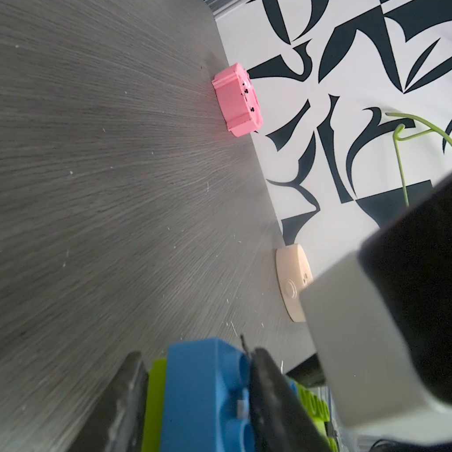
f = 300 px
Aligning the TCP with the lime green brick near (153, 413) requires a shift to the left.
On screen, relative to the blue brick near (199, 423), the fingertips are higher.
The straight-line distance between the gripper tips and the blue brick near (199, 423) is 2 centimetres.
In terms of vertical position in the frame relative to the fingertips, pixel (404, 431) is further down.
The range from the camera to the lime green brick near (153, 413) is 8 centimetres.
